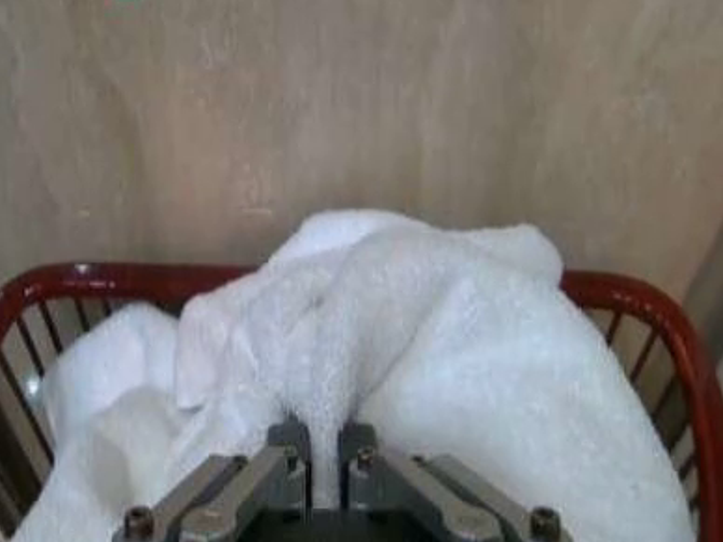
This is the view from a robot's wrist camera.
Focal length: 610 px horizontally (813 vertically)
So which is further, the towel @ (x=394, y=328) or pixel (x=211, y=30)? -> Pixel (x=211, y=30).
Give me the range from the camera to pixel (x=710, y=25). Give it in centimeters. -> 30.8 cm.
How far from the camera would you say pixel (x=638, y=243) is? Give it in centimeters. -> 39.1 cm.
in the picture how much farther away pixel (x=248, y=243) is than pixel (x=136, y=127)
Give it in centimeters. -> 5.3 cm.
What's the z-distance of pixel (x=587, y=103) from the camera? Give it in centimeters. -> 32.9 cm.
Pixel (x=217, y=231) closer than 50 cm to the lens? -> Yes.
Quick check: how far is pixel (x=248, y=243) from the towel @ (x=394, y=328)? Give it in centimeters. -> 17.6 cm.
